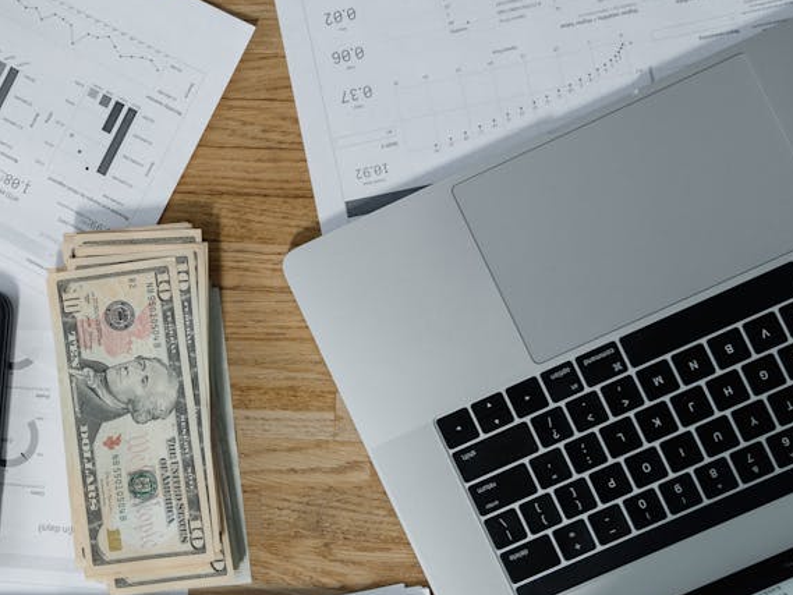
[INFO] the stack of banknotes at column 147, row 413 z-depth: 80.8 cm
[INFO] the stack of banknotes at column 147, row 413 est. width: 8.3 cm
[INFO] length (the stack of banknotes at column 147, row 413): 18.1 cm
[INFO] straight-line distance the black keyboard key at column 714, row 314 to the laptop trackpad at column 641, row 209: 6.1 cm
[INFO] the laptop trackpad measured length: 15.9 cm
